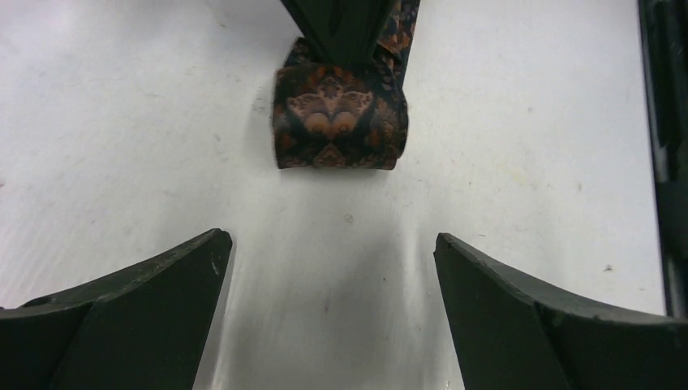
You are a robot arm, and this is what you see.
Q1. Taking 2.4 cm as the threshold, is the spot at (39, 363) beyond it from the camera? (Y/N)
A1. Y

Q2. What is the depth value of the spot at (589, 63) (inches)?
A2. approx. 9.9 in

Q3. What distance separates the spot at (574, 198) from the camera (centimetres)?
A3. approx. 21.0 cm

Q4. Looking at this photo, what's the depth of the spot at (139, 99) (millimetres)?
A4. approx. 174 mm

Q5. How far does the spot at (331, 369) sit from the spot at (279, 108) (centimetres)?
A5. approx. 11.4 cm

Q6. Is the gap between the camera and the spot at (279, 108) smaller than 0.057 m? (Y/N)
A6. N

